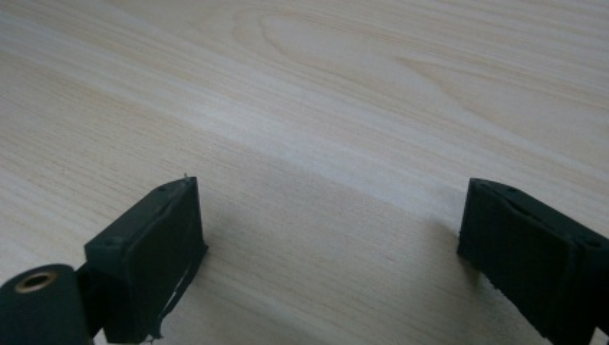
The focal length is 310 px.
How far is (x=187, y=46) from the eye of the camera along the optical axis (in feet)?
0.47

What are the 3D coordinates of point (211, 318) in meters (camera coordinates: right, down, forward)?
(-0.026, 0.042, 0.090)

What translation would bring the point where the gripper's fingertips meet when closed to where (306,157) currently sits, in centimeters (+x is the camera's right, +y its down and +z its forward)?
(-0.8, -1.4, 0.3)

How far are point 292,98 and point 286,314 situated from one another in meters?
0.08

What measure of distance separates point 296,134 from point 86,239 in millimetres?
79

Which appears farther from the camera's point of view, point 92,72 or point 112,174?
point 92,72

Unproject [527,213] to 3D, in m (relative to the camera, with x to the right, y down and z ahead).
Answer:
(0.049, 0.009, 0.067)

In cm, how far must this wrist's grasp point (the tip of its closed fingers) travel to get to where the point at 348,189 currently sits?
0.8

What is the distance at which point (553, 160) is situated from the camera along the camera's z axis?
0.12 meters

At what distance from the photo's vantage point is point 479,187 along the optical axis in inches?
3.16

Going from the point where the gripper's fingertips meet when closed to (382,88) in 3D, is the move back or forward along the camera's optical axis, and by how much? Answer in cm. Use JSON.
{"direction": "forward", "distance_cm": 1.9}

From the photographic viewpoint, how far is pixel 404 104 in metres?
0.13

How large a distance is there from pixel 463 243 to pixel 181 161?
0.10 metres

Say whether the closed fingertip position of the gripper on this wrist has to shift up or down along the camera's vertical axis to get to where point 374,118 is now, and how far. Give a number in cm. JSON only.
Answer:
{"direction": "up", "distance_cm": 3.0}

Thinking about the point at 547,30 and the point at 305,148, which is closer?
the point at 305,148

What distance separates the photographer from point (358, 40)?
14.6 cm

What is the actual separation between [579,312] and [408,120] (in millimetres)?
81

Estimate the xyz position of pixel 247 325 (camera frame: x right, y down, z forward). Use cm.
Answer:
(-1.6, 4.3, 8.9)

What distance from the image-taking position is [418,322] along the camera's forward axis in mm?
89

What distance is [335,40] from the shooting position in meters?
0.15

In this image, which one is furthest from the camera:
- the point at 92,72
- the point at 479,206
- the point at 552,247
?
the point at 92,72

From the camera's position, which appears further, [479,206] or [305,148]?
[305,148]

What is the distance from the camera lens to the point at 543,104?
12.7 centimetres

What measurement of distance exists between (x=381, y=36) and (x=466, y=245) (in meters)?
0.10

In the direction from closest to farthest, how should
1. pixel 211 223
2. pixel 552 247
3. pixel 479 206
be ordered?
pixel 552 247
pixel 479 206
pixel 211 223

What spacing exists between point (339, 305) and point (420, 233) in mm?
35

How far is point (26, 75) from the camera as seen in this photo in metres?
0.14
